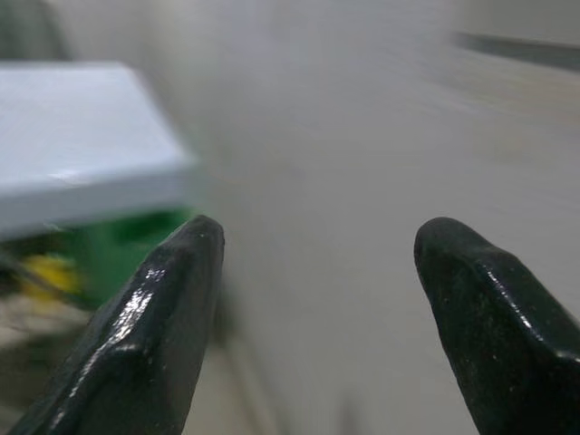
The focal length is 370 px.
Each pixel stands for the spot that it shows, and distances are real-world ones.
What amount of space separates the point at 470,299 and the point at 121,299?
6.5 centimetres

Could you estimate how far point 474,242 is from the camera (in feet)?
0.261

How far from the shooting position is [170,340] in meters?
0.063

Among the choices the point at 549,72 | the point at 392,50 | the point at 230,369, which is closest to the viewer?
the point at 549,72

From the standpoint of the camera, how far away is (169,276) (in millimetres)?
67

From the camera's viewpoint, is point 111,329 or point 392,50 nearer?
point 111,329

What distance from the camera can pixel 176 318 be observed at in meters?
0.064

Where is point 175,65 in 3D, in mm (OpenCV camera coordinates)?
(-306, -390, 979)

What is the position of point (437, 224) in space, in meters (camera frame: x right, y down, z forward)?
(0.038, 0.003, 0.096)

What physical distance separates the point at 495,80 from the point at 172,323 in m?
0.184

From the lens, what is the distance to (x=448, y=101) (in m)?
0.204

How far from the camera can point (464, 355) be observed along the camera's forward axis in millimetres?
77

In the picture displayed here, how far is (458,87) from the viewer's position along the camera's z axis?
19.6 centimetres

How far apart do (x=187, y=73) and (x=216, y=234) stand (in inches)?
36.92

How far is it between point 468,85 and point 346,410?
1.201ft

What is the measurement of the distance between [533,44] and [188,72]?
87.9 cm

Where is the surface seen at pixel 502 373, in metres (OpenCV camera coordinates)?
(0.037, 0.028, 0.065)

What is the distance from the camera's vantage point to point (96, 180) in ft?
1.126

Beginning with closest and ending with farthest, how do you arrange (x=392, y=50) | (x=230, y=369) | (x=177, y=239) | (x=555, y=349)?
(x=555, y=349) → (x=177, y=239) → (x=392, y=50) → (x=230, y=369)

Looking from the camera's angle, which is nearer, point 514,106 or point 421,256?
point 421,256

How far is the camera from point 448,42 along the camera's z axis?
0.196m

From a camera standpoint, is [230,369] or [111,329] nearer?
[111,329]

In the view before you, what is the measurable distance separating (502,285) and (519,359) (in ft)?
0.040
